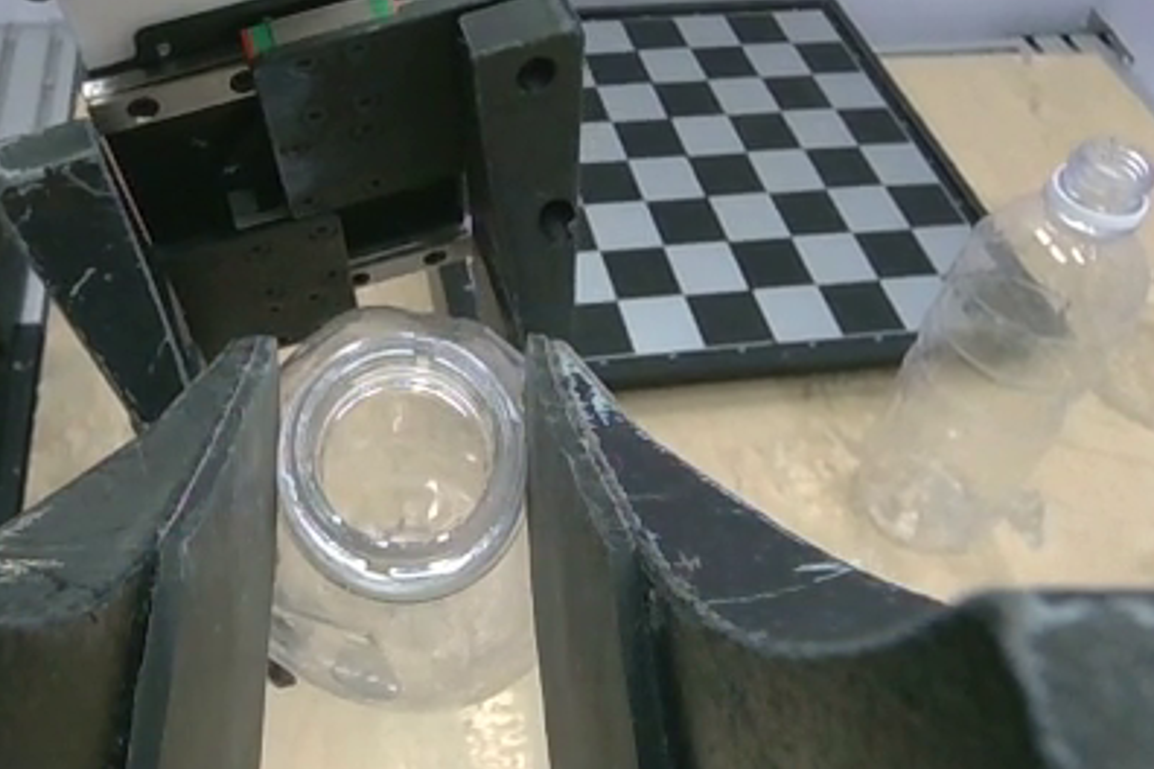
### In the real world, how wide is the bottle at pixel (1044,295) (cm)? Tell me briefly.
6.2 cm

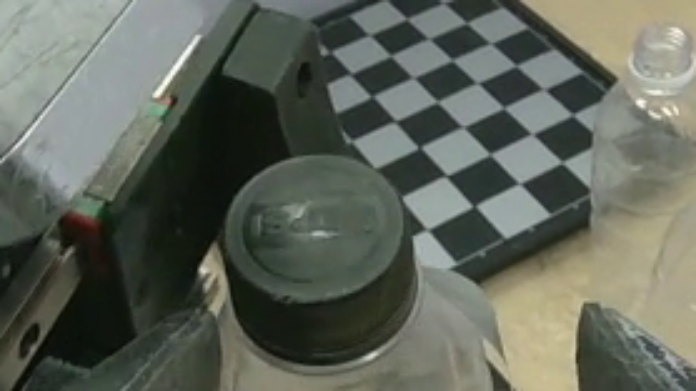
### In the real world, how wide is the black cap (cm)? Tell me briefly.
2.8 cm

